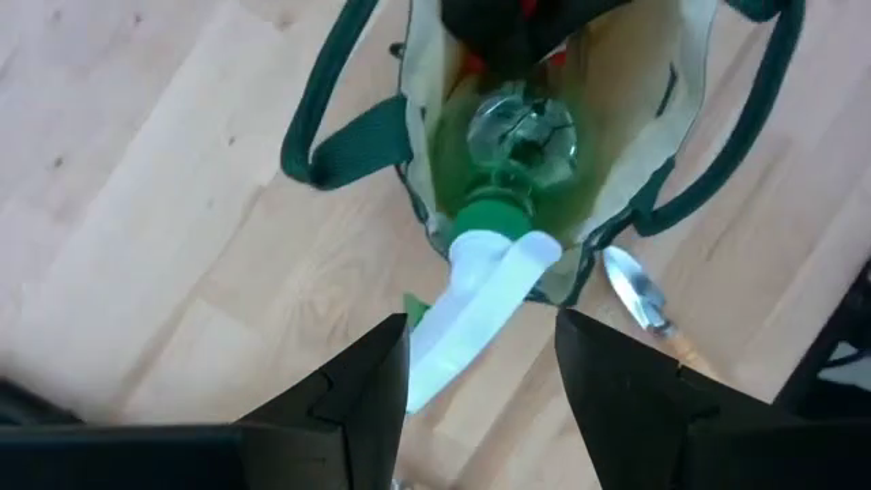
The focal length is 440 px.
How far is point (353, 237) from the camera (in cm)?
31.5
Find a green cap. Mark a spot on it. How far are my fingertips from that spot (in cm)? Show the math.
Where the fingertips would meet: pixel (480, 326), depth: about 11.0 cm
Green cap: pixel (494, 215), depth: about 16.1 cm
Ahead = object depth - fingertip depth = 16.1 - 11.0 = 5.1 cm
Right of the fingertips: about 1.0 cm
Down from the fingertips: about -3.1 cm
Total distance = sqrt(ahead^2 + right^2 + down^2) = sqrt(5.1^2 + 1.0^2 + (-3.1)^2) = 6.1 cm
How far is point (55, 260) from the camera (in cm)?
29.8
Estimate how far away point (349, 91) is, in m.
0.311
